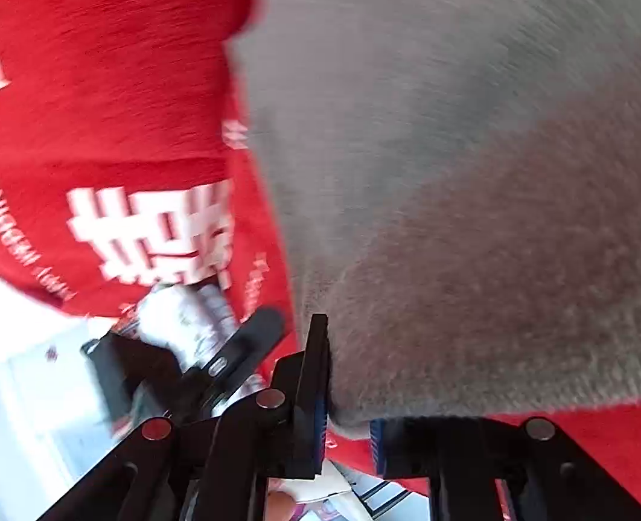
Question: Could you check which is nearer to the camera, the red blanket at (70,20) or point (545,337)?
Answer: point (545,337)

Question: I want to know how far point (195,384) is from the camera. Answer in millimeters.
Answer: 189 mm

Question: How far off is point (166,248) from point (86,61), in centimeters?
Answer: 42.5 cm

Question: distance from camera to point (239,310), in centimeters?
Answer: 74.4 cm

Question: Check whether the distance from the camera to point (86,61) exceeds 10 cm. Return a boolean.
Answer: true

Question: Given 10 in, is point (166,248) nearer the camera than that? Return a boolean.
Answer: false

